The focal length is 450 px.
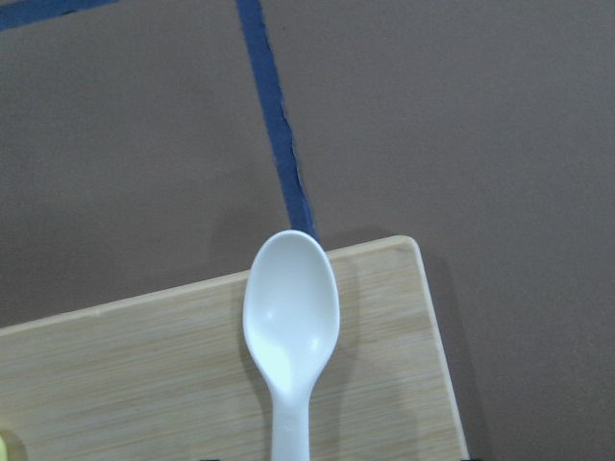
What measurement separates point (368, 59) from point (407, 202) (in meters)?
0.06

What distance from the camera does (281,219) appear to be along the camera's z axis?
180 millimetres

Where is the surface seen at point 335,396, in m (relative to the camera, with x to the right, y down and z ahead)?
(0.010, 0.059, 0.162)

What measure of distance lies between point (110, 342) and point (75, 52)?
11.7 cm

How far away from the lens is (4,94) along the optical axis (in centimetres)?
18.0

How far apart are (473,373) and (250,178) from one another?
119mm

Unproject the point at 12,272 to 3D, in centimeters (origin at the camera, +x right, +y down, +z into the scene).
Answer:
(-11.9, 1.6, 17.9)

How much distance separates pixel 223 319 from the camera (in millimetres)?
164

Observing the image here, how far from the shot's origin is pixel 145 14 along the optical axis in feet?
0.59

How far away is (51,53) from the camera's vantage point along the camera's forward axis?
0.592 ft

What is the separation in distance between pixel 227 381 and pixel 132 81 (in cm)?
12.4

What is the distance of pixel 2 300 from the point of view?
17.9 centimetres

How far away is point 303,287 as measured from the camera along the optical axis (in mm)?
154

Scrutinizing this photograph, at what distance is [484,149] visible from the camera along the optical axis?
0.592 feet

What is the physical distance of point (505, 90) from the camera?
0.593 feet

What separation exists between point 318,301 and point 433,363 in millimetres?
49

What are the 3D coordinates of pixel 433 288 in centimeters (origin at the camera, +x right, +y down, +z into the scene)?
(5.0, 2.2, 17.9)

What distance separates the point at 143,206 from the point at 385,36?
0.12 metres
